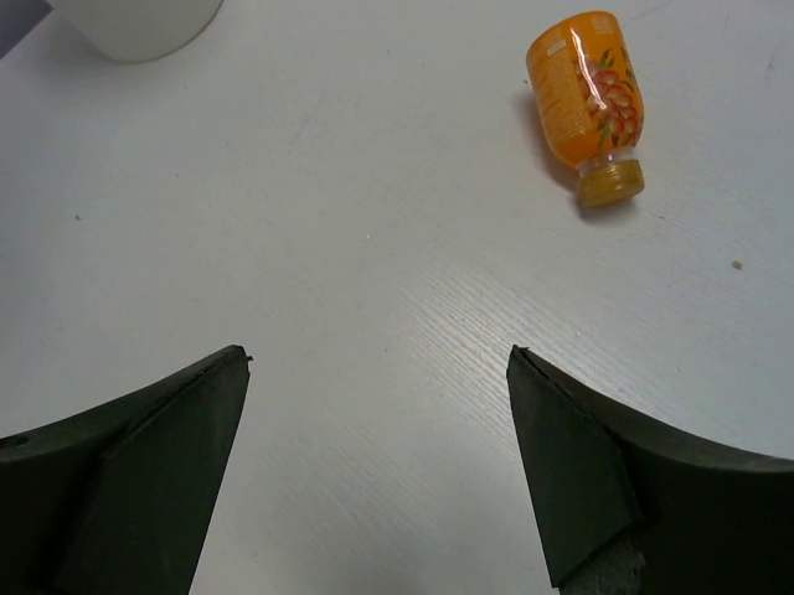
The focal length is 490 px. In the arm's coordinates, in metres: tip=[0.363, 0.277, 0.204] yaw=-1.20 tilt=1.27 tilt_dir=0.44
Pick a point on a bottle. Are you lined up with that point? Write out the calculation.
Bottle: at (588, 99)
Where the gripper would land if it went straight down: (441, 431)
Offset right in the picture: about 0.105 m
Offset up in the picture: about 0.194 m
Picture right, in the arm's axes = (cos(yaw), sin(yaw)) = (cos(-1.20), sin(-1.20)) = (0.362, -0.932)
Picture up, in the arm's axes = (-sin(yaw), cos(yaw)) = (0.932, 0.362)
Move = offset right * picture right + offset up * picture up = 0.105 * (0.362, -0.932) + 0.194 * (0.932, 0.362) = (0.219, -0.028) m
Target = tip + move = (0.363, 0.277) + (0.219, -0.028) = (0.582, 0.249) m
Length of the move = sqrt(0.219^2 + (-0.028)^2) = 0.221 m
Lined up (within 0.02 m)? 0.221 >= 0.02, so no
